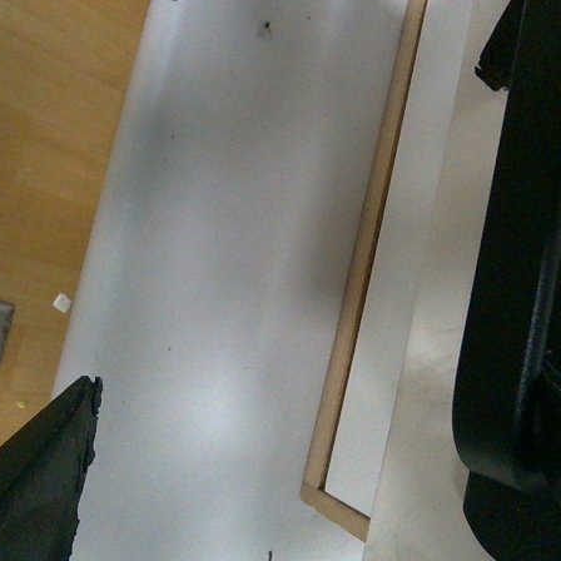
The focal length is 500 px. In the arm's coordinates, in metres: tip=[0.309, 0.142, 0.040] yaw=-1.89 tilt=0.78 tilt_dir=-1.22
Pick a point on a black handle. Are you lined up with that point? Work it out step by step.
Black handle: pixel (541, 211)
Spot straight below the gripper: (47, 294)
Gap right in the image ≈ 0.033 m
Gap up in the image ≈ 0.034 m
Image right, in the arm's axes = (cos(yaw), sin(yaw)) = (cos(-1.89), sin(-1.89)) = (-0.314, -0.949)
Image up, in the arm's axes = (-sin(yaw), cos(yaw)) = (0.949, -0.314)
Move = gap right × image right + gap up × image up = 0.033 × (-0.314, -0.949) + 0.034 × (0.949, -0.314) = (0.022, -0.042) m
Target = tip + move = (0.309, 0.142) + (0.022, -0.042) = (0.331, 0.100) m
Length of the move = √(0.022² + (-0.042)²) = 0.047 m
Lined up (within 0.02 m)? 0.047 ≥ 0.02, so no
